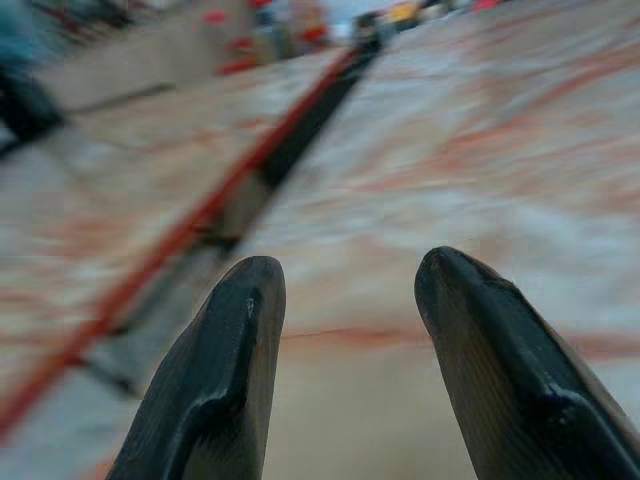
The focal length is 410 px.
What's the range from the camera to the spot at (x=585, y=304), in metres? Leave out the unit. 0.17
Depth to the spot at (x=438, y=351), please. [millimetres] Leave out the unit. 91
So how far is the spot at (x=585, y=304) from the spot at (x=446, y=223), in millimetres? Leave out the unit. 91
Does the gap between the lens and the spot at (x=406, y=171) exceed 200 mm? Yes
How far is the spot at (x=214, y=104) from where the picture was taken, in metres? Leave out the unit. 0.84
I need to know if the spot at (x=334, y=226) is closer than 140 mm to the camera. No
